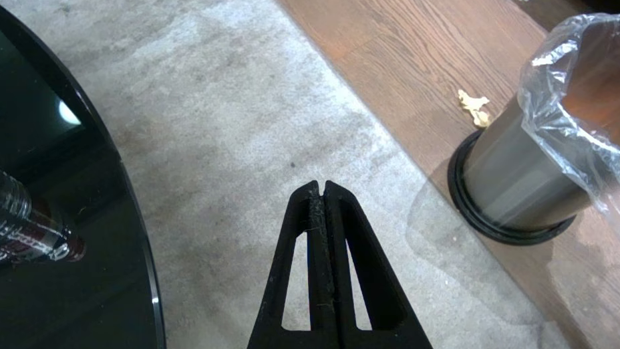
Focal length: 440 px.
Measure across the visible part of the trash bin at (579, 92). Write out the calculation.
Real size ≈ 26.7 cm
Endpoints: (579, 16), (579, 210)
Size in pixels = 210 - 16 = 194 px
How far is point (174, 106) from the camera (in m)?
0.85
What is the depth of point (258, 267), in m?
0.74
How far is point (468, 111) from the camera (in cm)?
83.8
